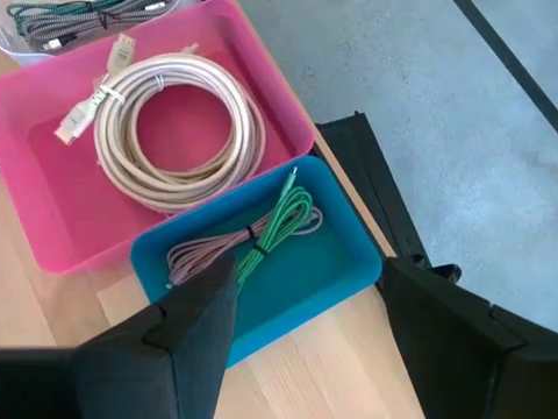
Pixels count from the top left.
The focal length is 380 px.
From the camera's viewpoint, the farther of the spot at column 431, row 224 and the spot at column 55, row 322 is the spot at column 431, row 224.
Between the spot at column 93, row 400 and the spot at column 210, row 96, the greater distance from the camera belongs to the spot at column 210, row 96.
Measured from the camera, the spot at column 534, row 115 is 1.44 metres away.
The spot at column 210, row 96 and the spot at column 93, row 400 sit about 0.41 metres from each other.
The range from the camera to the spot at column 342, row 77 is 1.39 metres.
